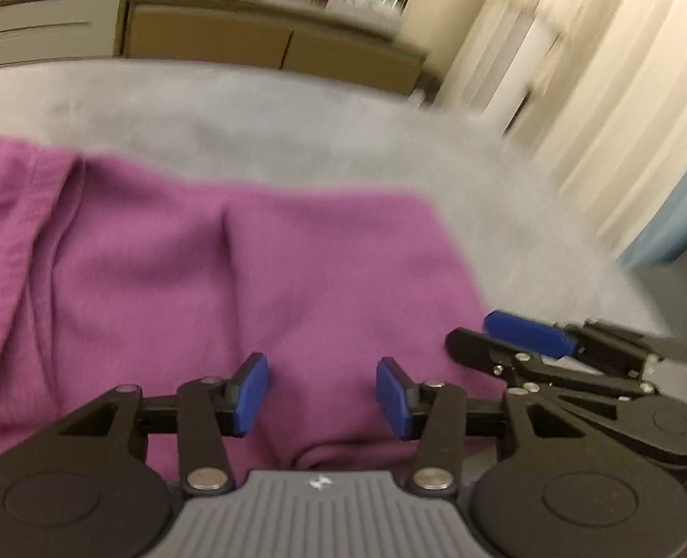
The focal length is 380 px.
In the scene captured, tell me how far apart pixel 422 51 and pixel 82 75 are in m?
1.471

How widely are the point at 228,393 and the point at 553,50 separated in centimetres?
205.2

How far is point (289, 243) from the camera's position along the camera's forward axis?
0.674 ft

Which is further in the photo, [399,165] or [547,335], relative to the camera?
[399,165]

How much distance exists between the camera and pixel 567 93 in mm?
1500

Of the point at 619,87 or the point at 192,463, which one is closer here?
the point at 192,463

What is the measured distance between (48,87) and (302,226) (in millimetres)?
370

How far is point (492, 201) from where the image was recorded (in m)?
0.439

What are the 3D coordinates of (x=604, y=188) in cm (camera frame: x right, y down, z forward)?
(122.4, -41.8, 144.1)

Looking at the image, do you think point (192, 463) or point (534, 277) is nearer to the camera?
point (192, 463)

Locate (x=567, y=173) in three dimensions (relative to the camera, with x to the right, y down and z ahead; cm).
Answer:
(112.0, -52.2, 160.4)

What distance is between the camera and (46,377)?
12.8 centimetres

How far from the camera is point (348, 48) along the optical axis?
4.267 feet

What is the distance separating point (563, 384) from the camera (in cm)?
13.6

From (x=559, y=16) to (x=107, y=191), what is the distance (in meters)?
1.928

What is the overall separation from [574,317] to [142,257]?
0.383 metres

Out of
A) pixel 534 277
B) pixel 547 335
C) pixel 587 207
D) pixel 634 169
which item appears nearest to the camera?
pixel 547 335

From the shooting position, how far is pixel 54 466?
0.166ft

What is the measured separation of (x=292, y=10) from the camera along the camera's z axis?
1.132 metres

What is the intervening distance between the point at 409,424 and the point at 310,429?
59 millimetres

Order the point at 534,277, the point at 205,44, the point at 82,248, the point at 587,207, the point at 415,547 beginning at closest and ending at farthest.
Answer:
1. the point at 415,547
2. the point at 82,248
3. the point at 534,277
4. the point at 205,44
5. the point at 587,207

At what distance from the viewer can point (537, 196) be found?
0.524m

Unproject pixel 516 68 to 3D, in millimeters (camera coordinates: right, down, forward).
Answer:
(842, -1002, 1488)
